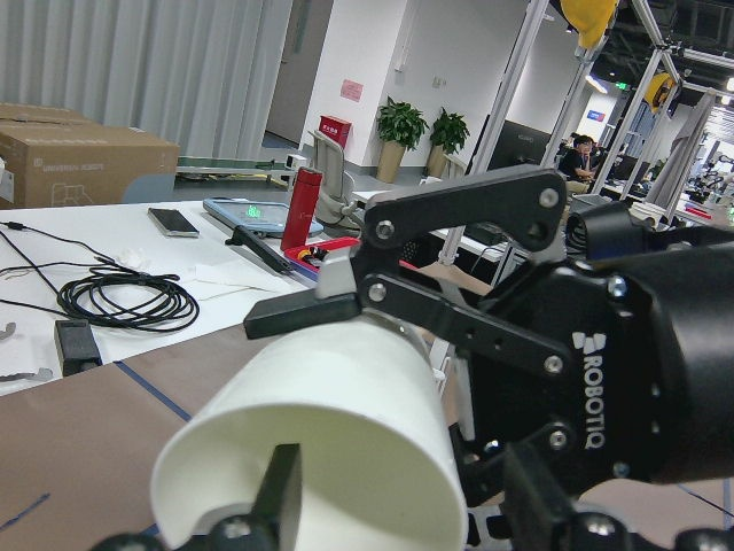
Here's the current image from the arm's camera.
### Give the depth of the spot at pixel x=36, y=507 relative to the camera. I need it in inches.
The camera is 18.0 inches from the spot at pixel x=36, y=507.

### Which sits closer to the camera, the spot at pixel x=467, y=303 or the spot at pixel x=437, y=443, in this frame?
The spot at pixel x=437, y=443, it seems.

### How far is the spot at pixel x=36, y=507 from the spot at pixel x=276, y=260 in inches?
Roughly 33.0 inches in a straight line.

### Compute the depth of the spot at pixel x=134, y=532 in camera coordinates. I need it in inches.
Estimated at 18.3 inches.

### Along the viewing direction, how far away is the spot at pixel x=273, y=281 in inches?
Roughly 47.2 inches.

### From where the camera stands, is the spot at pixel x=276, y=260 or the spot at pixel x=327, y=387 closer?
The spot at pixel x=327, y=387 is nearer.

